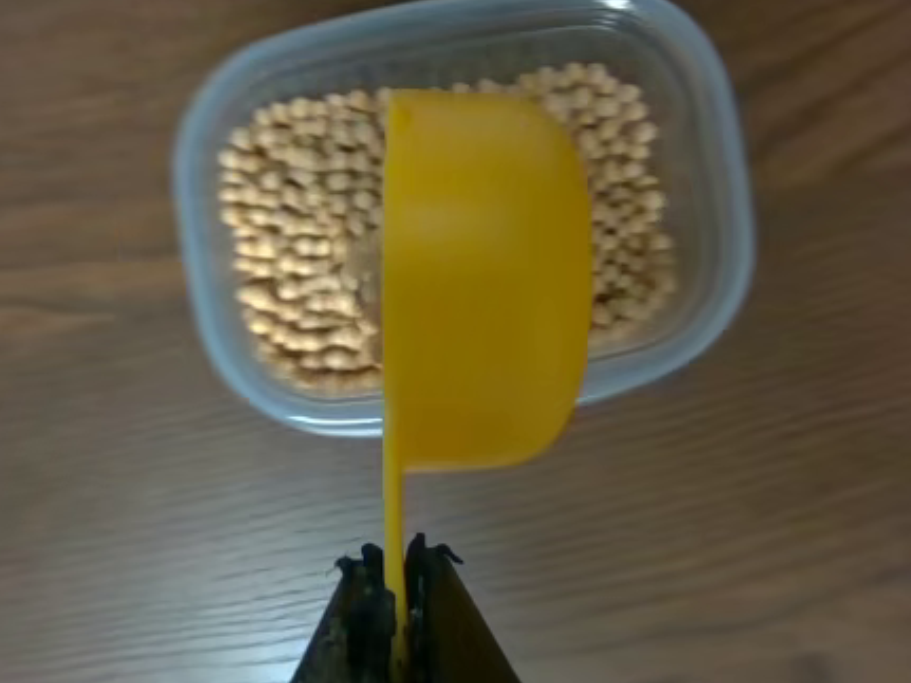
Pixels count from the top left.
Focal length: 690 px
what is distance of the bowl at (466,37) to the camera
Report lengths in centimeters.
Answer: Approximately 20.0 centimetres
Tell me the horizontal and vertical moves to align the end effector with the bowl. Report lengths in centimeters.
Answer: Right: 2.5 centimetres and up: 7.7 centimetres
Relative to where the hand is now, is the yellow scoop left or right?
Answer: Right
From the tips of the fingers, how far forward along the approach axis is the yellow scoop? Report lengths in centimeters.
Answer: Approximately 2.0 centimetres
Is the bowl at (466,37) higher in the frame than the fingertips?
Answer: Yes
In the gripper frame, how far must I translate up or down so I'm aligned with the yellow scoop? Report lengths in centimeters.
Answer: Up: 4.8 centimetres
